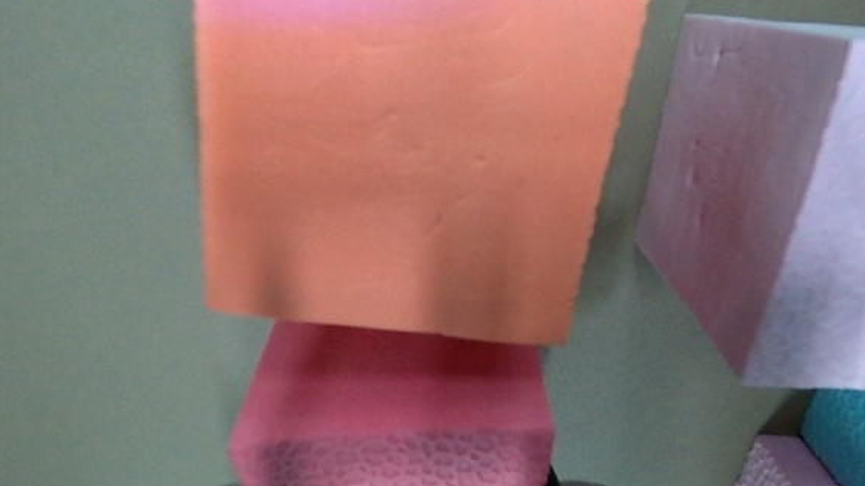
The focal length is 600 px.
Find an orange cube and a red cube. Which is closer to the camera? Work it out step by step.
Orange cube: pixel (408, 134), depth ≈ 8.4 cm
Red cube: pixel (393, 474), depth ≈ 11.6 cm
Depths: 8.4 < 11.6
Answer: orange cube
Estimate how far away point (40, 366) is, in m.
0.17
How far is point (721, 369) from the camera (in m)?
0.18
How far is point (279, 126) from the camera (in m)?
0.08
